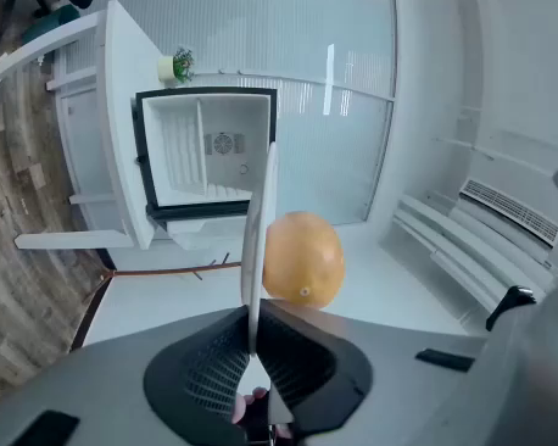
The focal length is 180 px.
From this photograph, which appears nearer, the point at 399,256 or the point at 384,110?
the point at 384,110

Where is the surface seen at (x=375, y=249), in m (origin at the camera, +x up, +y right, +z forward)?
(-0.266, 0.962, 1.751)

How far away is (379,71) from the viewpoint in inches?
39.72

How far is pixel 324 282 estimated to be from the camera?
11.6 cm

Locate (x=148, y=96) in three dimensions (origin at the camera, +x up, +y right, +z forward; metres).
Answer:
(0.379, -0.386, 0.396)

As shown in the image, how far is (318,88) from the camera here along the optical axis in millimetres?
984

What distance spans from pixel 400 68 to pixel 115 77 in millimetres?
1737

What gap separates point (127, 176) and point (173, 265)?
34.89 inches

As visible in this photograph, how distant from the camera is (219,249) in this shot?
1.191 m

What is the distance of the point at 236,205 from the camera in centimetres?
65.3

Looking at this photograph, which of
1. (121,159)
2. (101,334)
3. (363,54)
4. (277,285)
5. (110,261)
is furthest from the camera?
(110,261)

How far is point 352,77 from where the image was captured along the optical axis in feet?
3.261

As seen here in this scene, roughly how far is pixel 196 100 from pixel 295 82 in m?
0.728

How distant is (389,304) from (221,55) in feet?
6.322

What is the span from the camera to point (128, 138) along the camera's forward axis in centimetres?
40.9

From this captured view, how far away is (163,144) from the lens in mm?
606

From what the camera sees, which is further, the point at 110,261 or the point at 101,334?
the point at 110,261

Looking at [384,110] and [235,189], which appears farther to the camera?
[384,110]

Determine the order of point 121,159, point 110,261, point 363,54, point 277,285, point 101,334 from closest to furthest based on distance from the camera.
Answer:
1. point 277,285
2. point 121,159
3. point 101,334
4. point 363,54
5. point 110,261

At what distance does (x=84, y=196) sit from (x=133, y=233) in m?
0.742

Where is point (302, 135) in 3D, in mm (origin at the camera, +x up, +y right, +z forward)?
(562, 163, 1120)

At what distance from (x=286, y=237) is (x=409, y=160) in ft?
6.096

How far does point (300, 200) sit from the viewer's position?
1358 mm
